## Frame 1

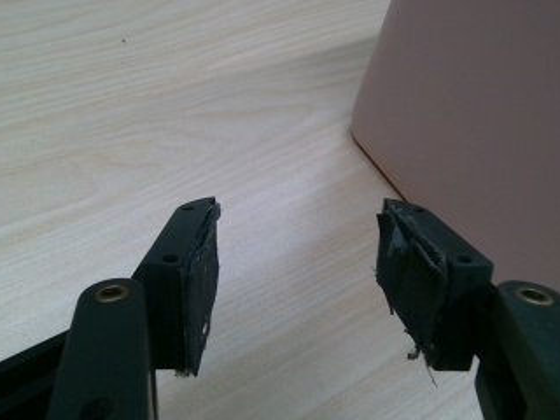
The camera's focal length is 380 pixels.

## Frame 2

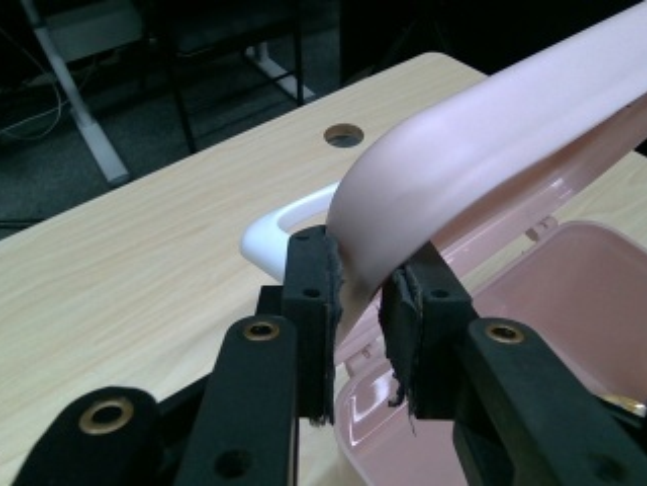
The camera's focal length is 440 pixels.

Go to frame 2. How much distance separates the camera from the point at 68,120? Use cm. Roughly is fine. 166 centimetres
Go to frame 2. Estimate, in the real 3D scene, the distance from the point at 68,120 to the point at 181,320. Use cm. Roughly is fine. 163 centimetres
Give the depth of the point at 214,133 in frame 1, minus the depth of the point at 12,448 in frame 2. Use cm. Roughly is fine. -11 centimetres
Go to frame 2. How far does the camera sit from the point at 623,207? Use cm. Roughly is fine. 46 centimetres
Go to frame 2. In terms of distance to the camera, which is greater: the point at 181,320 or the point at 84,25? the point at 84,25
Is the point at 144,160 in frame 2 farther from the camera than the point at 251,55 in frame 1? yes
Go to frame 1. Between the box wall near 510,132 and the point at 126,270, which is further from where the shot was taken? the point at 126,270
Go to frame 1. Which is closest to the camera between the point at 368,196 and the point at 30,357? the point at 30,357
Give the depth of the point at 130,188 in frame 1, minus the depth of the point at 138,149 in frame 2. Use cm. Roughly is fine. -138 centimetres
